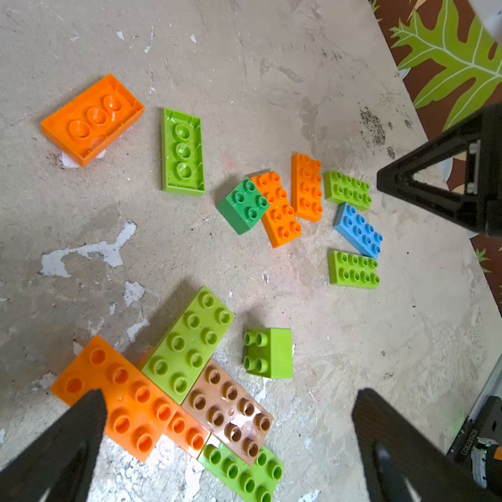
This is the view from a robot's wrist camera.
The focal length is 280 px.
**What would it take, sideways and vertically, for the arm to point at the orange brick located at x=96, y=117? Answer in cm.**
Left 9.4 cm; up 7.5 cm

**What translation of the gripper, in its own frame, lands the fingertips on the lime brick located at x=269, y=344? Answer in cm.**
Right 2.5 cm; down 5.9 cm; forward 8.6 cm

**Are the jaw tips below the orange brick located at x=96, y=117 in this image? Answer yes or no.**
Yes

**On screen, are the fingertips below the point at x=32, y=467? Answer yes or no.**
No

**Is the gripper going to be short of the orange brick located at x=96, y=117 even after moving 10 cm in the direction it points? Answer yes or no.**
Yes

